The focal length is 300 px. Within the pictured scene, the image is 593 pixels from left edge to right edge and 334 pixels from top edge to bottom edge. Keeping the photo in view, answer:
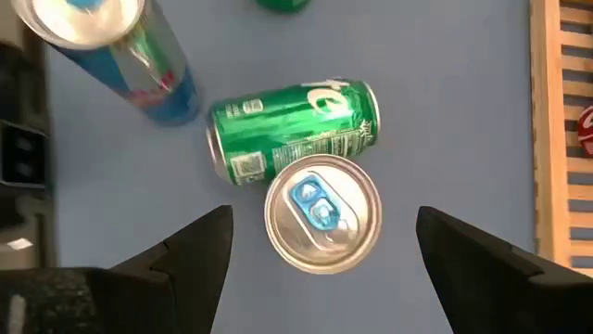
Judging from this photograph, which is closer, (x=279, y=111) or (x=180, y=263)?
(x=180, y=263)

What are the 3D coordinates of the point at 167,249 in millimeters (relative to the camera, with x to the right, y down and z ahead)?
(-30, 19, 69)

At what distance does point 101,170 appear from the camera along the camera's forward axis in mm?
239

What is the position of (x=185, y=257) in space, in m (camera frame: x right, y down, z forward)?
(-0.026, 0.020, 0.068)

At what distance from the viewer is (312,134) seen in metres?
0.199

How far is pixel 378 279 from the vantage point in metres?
0.262

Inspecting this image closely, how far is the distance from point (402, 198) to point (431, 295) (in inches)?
3.55

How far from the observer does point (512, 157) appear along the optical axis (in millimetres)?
295

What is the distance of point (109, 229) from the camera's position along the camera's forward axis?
0.235 m

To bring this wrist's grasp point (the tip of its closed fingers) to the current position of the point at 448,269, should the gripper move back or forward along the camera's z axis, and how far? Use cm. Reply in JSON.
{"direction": "back", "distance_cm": 2.3}

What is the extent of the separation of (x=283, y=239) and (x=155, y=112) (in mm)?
149

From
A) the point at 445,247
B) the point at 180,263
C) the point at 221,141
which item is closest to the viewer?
the point at 180,263

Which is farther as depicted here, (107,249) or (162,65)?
(107,249)

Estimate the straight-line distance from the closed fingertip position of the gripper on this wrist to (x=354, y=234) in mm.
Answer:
19

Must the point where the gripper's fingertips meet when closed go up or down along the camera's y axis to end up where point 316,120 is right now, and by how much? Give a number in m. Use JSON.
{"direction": "up", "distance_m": 0.051}

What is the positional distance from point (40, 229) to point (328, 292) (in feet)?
0.755

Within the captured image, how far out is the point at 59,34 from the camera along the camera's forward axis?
0.380 feet

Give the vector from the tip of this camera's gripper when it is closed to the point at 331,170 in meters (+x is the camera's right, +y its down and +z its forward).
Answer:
(0.003, -0.018, 0.017)

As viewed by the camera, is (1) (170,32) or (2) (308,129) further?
(2) (308,129)

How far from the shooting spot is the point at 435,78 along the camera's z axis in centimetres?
29.1

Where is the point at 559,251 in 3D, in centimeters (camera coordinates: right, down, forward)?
(23.7, 7.5, 27.1)

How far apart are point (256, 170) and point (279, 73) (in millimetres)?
110

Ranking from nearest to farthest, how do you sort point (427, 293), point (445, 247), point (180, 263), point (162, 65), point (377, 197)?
point (180, 263) < point (445, 247) < point (377, 197) < point (162, 65) < point (427, 293)

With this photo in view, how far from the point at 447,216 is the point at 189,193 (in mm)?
204

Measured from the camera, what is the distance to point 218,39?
264 millimetres

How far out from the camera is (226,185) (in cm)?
25.1

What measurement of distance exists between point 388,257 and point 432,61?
19.2cm
